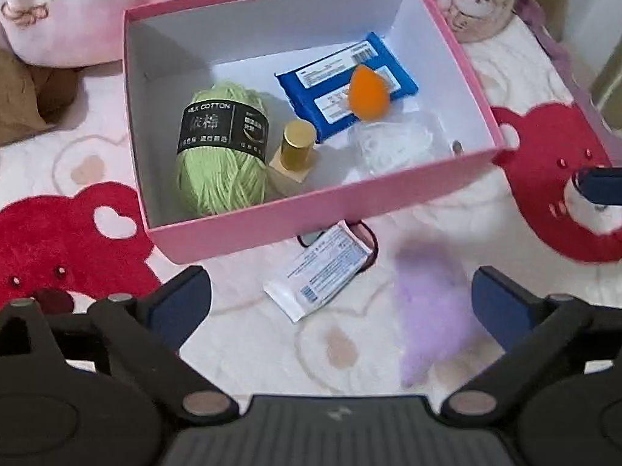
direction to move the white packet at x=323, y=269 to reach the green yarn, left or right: left
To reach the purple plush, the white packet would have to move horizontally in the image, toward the right.
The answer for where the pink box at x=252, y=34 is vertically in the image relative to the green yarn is up.
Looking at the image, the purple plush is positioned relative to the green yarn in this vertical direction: down.
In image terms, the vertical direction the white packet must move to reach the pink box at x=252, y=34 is up.
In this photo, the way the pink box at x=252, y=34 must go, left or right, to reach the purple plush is right.
